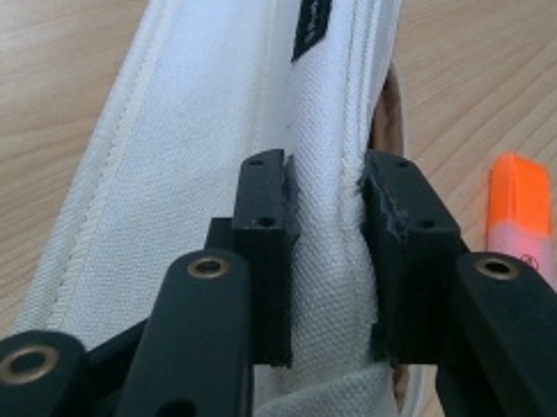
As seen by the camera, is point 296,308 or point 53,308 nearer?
point 296,308

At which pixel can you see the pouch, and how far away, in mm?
[244,134], 198 mm

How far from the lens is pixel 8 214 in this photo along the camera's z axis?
6.57 inches

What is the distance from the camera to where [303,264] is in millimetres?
99

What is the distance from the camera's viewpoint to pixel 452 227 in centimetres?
8.1

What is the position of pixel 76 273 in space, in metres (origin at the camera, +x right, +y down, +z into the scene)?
(-0.064, 0.021, 0.159)

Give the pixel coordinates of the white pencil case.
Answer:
[267, 99]

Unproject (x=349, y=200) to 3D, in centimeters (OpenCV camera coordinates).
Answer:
(1.5, -0.2, 10.3)

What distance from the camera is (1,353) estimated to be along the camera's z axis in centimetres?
6.1

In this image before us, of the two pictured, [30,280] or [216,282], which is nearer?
[216,282]

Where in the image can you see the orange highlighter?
(521, 211)

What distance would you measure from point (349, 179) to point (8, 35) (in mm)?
179

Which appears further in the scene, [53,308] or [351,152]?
[53,308]

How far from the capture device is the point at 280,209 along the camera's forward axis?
0.088 metres

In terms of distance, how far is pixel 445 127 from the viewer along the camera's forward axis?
23.6cm

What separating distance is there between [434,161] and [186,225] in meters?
0.115

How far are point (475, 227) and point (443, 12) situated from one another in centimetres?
15.4

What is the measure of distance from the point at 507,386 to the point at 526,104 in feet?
0.785

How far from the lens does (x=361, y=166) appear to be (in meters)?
0.110

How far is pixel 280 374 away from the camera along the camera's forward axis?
9.7 cm
